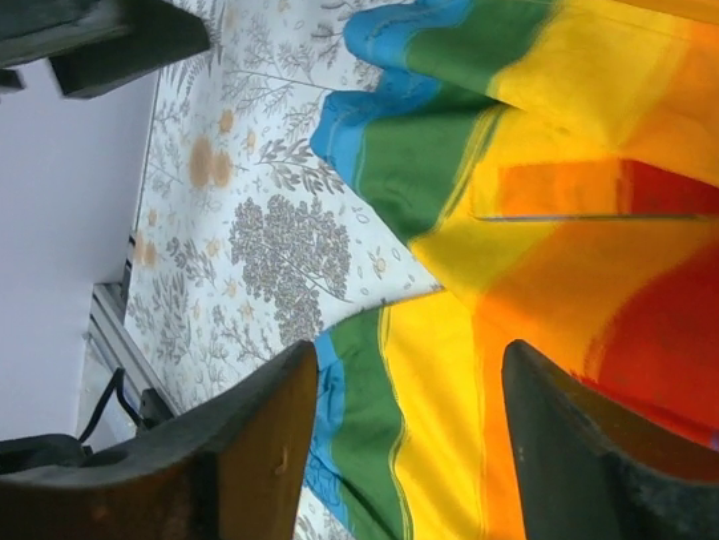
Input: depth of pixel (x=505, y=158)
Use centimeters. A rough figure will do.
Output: About 26 centimetres
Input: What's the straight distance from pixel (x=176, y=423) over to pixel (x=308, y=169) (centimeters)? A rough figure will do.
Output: About 31 centimetres
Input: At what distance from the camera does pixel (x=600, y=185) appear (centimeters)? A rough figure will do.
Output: About 23 centimetres
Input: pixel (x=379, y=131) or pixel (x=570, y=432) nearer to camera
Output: Pixel (x=570, y=432)
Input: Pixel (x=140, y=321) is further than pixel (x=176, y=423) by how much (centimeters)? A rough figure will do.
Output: About 54 centimetres
